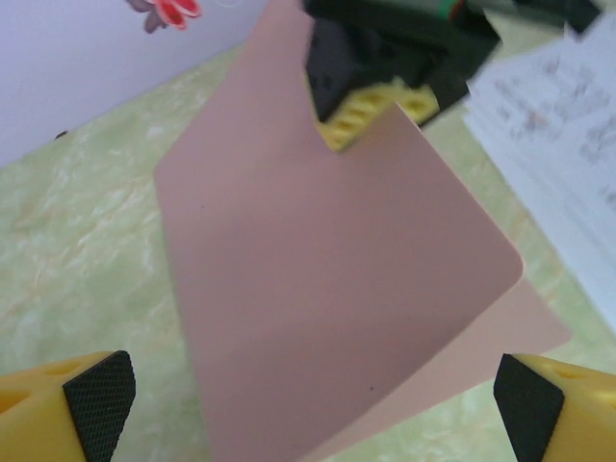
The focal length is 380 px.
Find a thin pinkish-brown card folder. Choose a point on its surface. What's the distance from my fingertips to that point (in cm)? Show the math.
Where the fingertips would meet: at (312, 349), depth ≈ 9.5 cm
Thin pinkish-brown card folder: at (351, 291), depth ≈ 17.3 cm
Forward = object depth - fingertip depth = 17.3 - 9.5 = 7.8 cm
Right of the fingertips ≈ 1.9 cm
Down from the fingertips ≈ -0.2 cm
Total distance = √(forward² + right² + down²) = √(7.8² + 1.9² + (-0.2)²) = 8.0 cm
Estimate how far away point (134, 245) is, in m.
0.361
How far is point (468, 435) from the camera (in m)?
0.232
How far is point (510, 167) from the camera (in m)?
0.332
